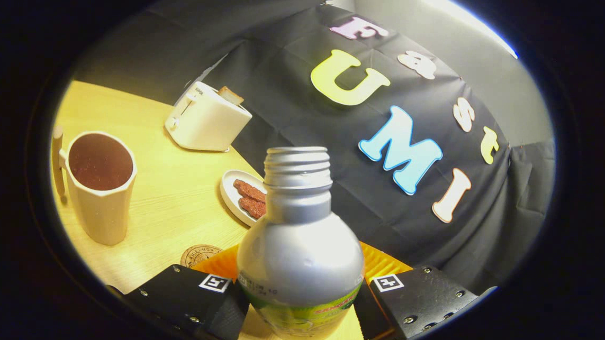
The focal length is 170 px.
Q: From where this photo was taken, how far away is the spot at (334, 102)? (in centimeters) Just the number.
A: 65.1
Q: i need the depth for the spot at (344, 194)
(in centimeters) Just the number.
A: 64.2
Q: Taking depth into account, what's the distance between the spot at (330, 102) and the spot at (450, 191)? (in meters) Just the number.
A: 0.721
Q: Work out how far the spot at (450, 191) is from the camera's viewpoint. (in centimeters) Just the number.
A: 57.8
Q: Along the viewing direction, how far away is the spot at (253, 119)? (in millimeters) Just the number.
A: 687
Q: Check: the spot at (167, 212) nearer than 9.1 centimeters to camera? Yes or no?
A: No
